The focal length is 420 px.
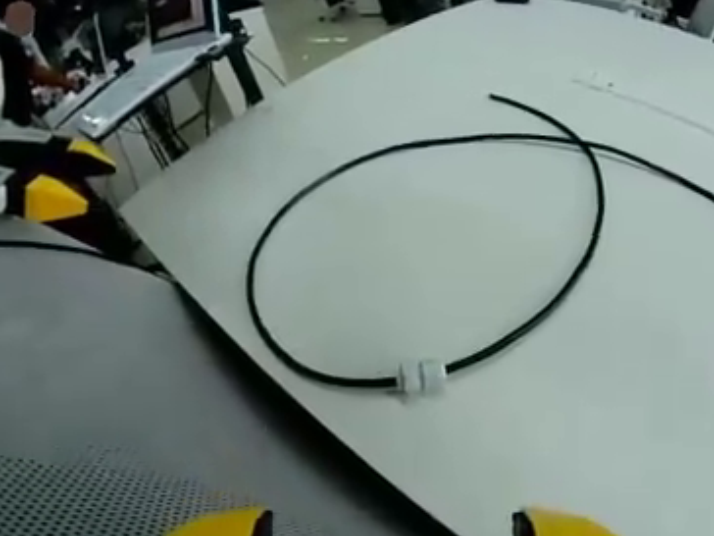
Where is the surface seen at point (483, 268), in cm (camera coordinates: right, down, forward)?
(9.9, -0.2, 31.7)

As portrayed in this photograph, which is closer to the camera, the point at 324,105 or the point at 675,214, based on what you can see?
the point at 675,214

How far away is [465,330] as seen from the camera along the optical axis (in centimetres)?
28.3

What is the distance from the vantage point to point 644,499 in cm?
17.1

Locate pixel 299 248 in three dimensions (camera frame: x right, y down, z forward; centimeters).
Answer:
(-5.5, -1.9, 39.1)

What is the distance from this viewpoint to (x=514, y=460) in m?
0.214

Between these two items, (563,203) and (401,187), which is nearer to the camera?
(563,203)

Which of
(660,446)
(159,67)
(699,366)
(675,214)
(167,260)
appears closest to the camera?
(660,446)

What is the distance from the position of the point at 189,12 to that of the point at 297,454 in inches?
27.73

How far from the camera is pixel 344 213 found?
408mm

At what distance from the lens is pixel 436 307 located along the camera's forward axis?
0.998 feet

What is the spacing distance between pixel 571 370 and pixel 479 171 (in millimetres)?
229

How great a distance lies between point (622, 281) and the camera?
27.4cm

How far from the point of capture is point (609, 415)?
0.213m

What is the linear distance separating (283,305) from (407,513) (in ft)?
0.646

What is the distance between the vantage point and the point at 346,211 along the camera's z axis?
16.10 inches

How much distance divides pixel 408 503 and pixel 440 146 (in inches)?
14.40

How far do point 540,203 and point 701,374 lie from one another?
20.5cm

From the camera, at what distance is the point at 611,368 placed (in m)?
0.233

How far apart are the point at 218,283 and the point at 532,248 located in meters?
0.289

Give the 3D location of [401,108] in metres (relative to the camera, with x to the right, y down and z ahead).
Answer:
(0.055, -0.217, 0.532)

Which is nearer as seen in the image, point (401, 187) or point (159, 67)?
point (401, 187)

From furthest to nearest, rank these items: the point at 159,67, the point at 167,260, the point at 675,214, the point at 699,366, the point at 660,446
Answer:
the point at 159,67 > the point at 167,260 > the point at 675,214 > the point at 699,366 > the point at 660,446
